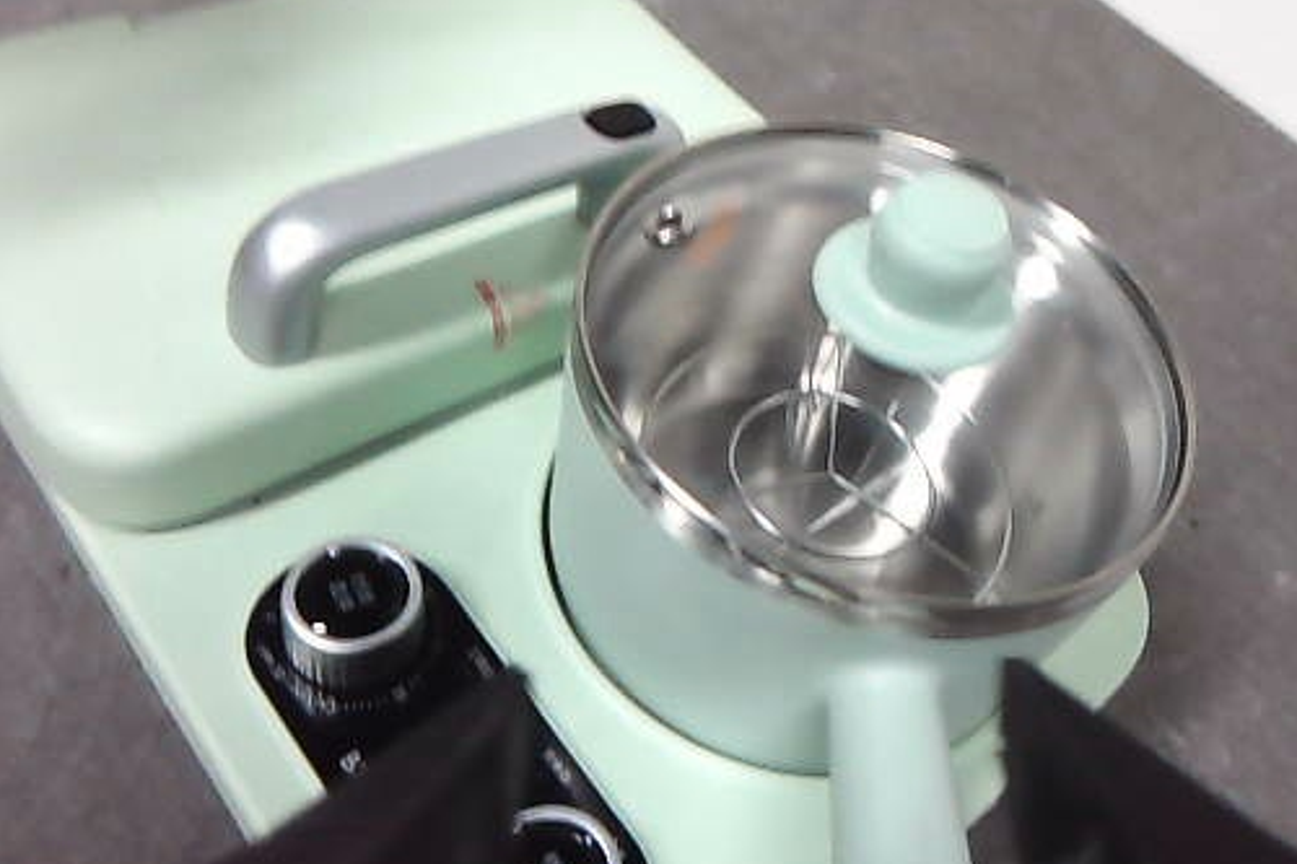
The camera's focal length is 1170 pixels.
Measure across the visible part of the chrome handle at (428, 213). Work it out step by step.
Physical span: about 13.0 cm
Edge pixels: (226, 313), (646, 108)
Apparent span = sqrt((646 - 226)^2 + (313 - 108)^2) = 467 px
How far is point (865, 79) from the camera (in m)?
0.61
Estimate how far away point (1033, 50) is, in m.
0.67
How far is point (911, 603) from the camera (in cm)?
24.4
